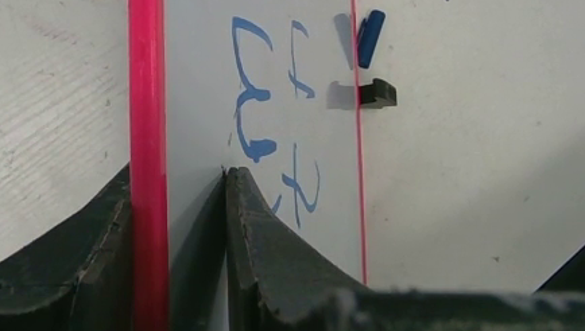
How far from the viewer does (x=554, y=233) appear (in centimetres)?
47.0

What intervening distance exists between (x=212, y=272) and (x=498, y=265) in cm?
36.0

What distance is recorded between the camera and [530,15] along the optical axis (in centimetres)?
46.8

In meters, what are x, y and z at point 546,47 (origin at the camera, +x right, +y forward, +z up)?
(0.192, 0.471, 0.092)

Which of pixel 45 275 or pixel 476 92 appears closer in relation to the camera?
pixel 45 275

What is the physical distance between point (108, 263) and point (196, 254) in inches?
1.52

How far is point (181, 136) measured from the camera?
122mm

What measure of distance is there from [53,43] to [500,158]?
32.9 cm

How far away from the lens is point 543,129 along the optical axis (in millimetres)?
469

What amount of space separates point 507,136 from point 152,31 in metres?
0.393

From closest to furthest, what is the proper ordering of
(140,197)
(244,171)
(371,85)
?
1. (140,197)
2. (244,171)
3. (371,85)

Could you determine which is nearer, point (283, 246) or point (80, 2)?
point (283, 246)

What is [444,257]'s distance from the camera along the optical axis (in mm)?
439

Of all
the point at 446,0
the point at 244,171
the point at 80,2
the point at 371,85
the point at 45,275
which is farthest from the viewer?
the point at 446,0

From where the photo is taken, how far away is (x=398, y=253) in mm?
428

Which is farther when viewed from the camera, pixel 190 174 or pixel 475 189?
pixel 475 189

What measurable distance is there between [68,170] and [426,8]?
281 mm

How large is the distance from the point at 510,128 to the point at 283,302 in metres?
0.424

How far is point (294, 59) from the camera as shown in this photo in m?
0.232

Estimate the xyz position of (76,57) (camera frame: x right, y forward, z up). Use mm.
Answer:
(-139, 356, 69)

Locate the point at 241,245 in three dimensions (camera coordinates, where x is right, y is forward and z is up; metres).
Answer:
(-0.009, 0.098, -0.013)

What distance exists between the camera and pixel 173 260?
116 millimetres

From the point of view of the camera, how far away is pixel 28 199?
0.347 m
